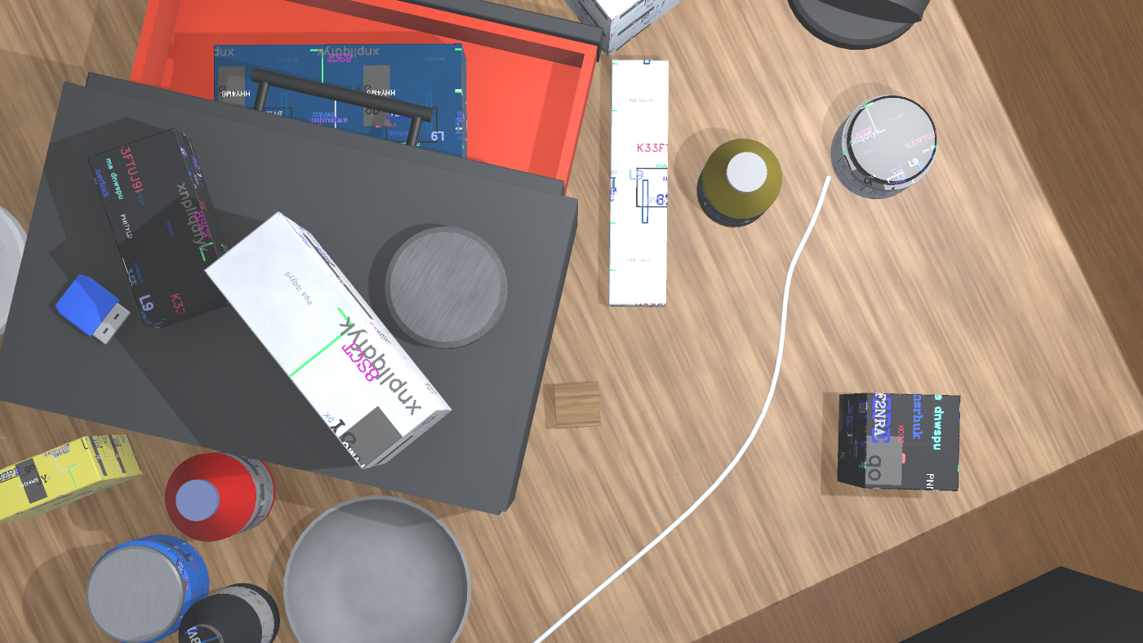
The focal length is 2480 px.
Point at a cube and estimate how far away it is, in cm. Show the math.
Position in the image: (577, 405)
Opposite edges: (575, 383), (578, 427)
Span in the image = √((578 − 575)² + (427 − 383)²) = 44 px
True span ≈ 3.5 cm
Distance from the camera = focal length × true span ÷ span in the image = 2480 × 3.5 ÷ 44 = 197.3 cm
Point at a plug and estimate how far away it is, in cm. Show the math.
Position in the image: (92, 308)
Opposite edges: (67, 289), (117, 328)
Span in the image = √((117 − 67)² + (328 − 289)²) = 63 px
True span ≈ 4.5 cm
Distance from the camera = focal length × true span ÷ span in the image = 2480 × 4.5 ÷ 63 = 177.1 cm
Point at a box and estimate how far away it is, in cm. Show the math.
Position in the image: (899, 441)
Opposite edges: (897, 489), (900, 393)
Span in the image = √((900 − 897)² + (489 − 393)²) = 96 px
True span ≈ 7.0 cm
Distance from the camera = focal length × true span ÷ span in the image = 2480 × 7.0 ÷ 96 = 180.8 cm
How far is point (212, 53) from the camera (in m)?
2.005
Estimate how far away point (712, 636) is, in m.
2.858
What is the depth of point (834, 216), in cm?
201.1
